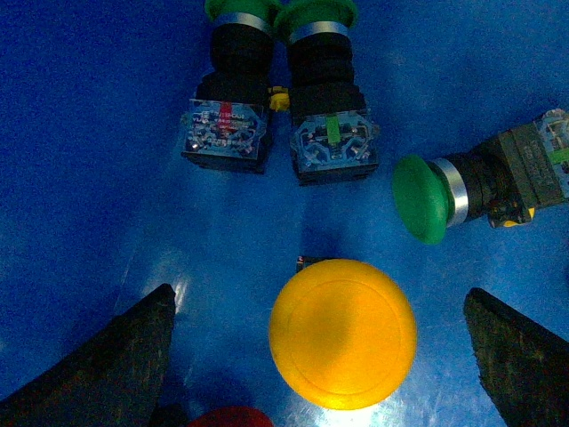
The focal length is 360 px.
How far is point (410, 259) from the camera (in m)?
0.162
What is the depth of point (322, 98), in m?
0.141
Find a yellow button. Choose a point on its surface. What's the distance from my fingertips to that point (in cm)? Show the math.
Where the fingertips would meet: pixel (314, 291), depth ≈ 10.2 cm
Yellow button: pixel (343, 333), depth ≈ 8.8 cm
Forward = object depth - fingertip depth = 8.8 - 10.2 = -1.4 cm
Right of the fingertips ≈ 0.6 cm
Down from the fingertips ≈ 0.7 cm
Total distance = sqrt(forward^2 + right^2 + down^2) = sqrt((-1.4)^2 + 0.6^2 + 0.7^2) = 1.7 cm
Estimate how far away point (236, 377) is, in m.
0.159
